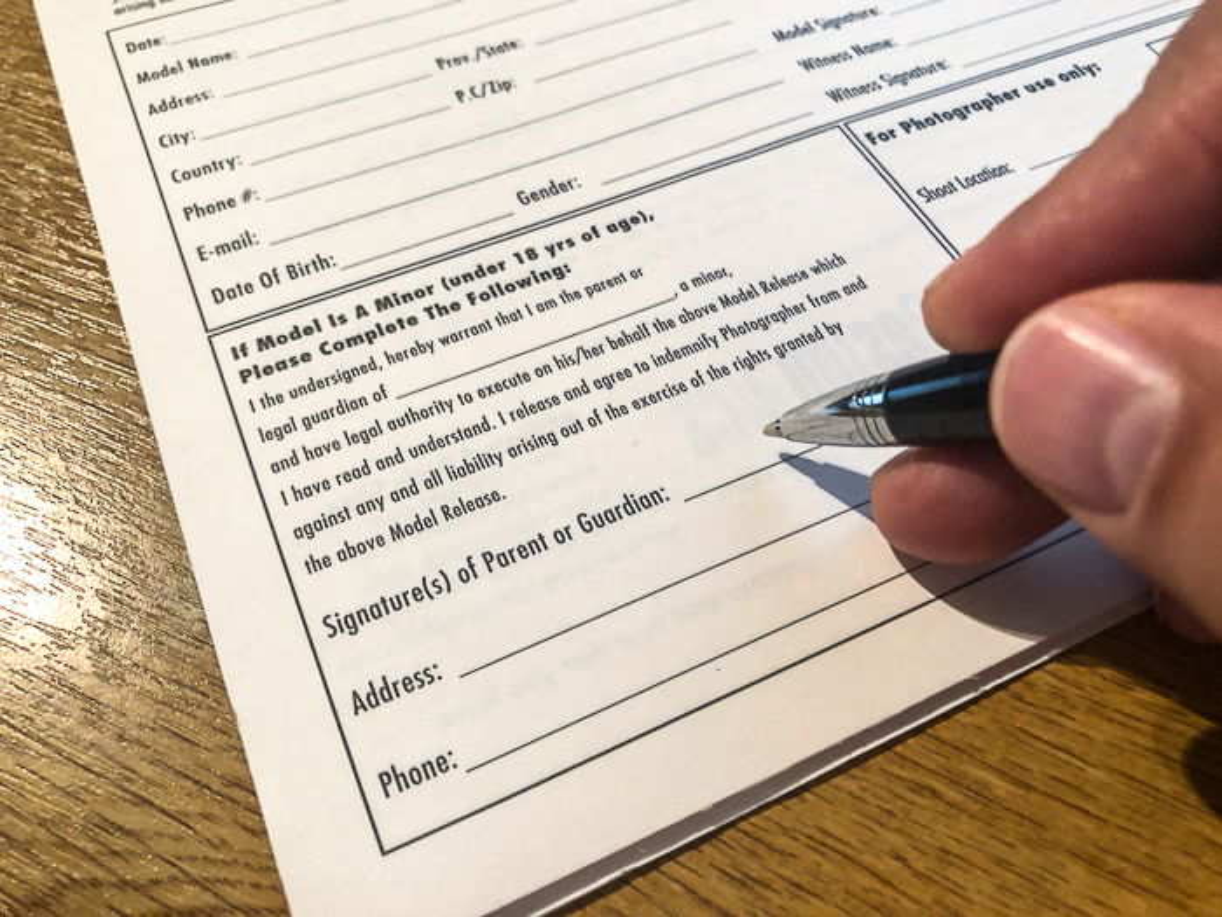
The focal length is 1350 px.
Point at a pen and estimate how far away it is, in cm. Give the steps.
Location: (899, 407)
Opposite edges: (765, 432), (987, 390)
Size in pixels = sqrt((987 - 765)^2 + (432 - 390)^2) = 226 px
Physical size ≈ 2.9 cm
Depth = focal length * physical size / size in pixels = 1350 * 2.9 / 226 = 17.3 cm
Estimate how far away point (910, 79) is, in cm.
22.9
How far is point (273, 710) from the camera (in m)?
0.170
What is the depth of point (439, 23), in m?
0.237
